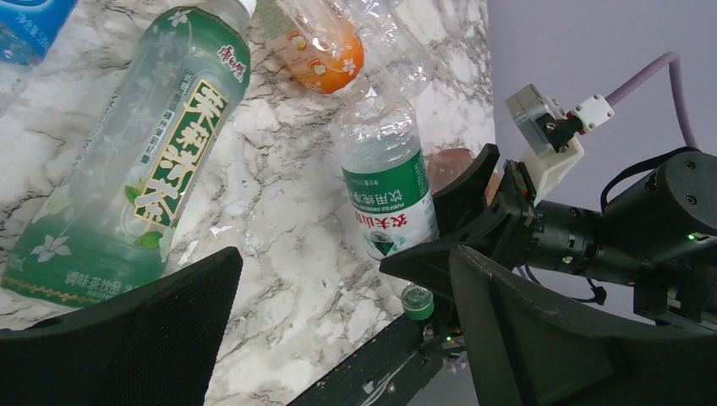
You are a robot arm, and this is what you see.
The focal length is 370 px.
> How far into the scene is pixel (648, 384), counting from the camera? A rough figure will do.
5 cm.
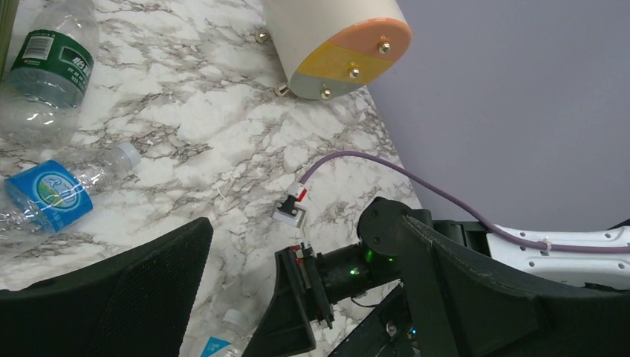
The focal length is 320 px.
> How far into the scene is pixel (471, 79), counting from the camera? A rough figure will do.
79 cm.
